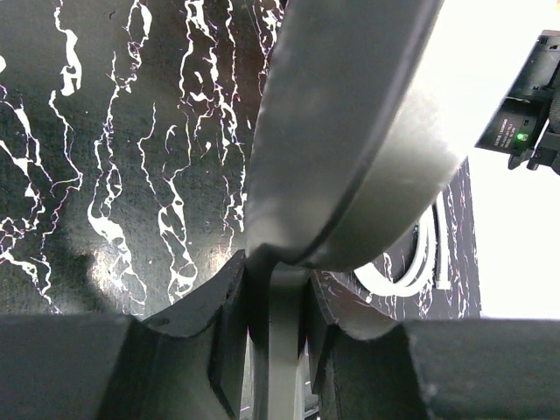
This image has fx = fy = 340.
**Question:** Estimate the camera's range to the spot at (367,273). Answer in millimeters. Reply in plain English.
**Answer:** By my estimate, the spot at (367,273) is 461 mm from the camera.

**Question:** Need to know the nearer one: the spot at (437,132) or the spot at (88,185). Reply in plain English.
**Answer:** Comparing how far the spot at (437,132) and the spot at (88,185) are from the camera, the nearer is the spot at (437,132).

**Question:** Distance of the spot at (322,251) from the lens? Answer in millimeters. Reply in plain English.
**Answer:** The spot at (322,251) lies at roughly 81 mm from the camera.

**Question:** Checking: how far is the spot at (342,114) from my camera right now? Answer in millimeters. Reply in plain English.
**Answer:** From the lens, the spot at (342,114) is about 71 mm away.

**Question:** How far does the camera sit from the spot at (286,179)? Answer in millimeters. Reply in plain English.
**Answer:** The distance between the camera and the spot at (286,179) comes out to 93 mm.

